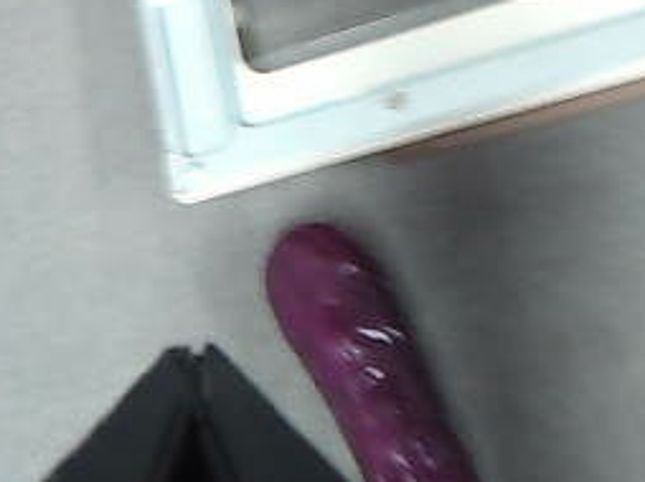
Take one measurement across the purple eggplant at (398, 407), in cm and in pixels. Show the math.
Actual span ≈ 3.6 cm
Opposite edges: (342, 433), (439, 389)
Span in pixels = √((439 - 342)² + (433 - 389)²) = 107 px
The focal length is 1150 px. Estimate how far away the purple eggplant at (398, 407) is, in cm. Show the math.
Distance = focal length · actual span / span in pixels = 1150 · 3.6 / 107 = 38.7 cm
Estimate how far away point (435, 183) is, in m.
0.438
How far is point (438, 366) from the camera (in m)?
0.413
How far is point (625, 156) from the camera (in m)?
0.419
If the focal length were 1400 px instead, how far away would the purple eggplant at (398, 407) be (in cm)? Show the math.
Distance = focal length · actual span / span in pixels = 1400 · 3.6 / 107 = 47.1 cm
